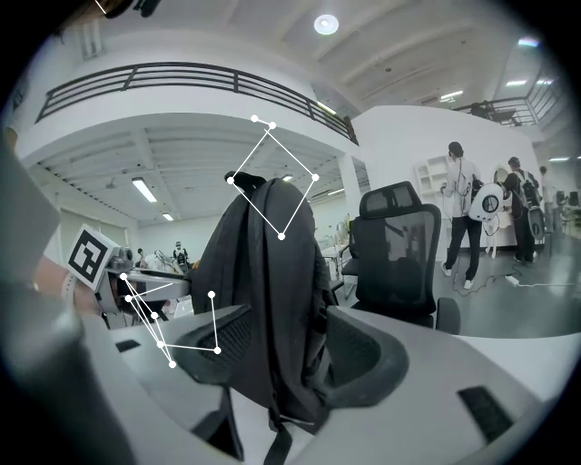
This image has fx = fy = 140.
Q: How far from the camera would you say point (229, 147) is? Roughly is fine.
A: 1.9 m.
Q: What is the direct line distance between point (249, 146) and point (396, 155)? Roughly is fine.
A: 3.1 m.
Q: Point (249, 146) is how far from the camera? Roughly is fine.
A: 2.1 m.
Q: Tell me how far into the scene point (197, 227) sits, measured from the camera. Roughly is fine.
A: 4.8 m.
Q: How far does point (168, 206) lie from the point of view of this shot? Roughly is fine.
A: 3.2 m.
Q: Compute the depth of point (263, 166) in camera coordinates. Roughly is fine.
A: 2.9 m.
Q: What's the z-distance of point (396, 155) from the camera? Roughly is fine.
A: 2.3 m.
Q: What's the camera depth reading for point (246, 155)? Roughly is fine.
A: 2.3 m.
